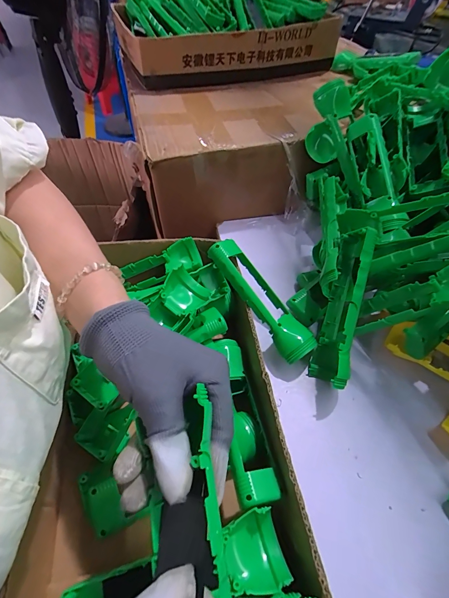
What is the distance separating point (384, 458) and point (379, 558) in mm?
76

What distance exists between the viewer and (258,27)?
55.3cm

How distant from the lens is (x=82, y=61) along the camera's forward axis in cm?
84.2

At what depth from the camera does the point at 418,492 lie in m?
0.27

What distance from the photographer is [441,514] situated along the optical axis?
0.840 ft

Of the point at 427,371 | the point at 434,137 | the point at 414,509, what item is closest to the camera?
the point at 414,509

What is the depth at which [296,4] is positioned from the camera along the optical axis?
0.55m

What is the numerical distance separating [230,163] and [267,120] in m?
0.14

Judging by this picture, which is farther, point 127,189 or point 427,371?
point 127,189

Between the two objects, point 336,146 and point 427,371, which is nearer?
point 427,371

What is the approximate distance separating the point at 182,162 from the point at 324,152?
0.691 ft

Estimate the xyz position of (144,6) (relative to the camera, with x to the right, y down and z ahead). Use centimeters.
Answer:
(-14.1, -51.6, 53.3)

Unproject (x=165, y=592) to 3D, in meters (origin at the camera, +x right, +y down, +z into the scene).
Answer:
(-0.028, 0.138, 0.141)

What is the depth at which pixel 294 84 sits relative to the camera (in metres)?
0.61

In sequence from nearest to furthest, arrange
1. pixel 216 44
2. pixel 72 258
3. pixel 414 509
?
1. pixel 72 258
2. pixel 414 509
3. pixel 216 44

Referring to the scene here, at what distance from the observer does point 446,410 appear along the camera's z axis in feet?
1.02

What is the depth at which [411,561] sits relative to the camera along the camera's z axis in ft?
0.78

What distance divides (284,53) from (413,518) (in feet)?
2.35

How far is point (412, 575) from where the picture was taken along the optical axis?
0.766ft

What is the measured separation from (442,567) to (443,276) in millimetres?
237

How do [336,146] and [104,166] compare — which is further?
[104,166]

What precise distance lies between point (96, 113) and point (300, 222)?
2.36m

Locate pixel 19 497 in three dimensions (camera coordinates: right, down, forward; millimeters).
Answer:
(-111, 107, 163)
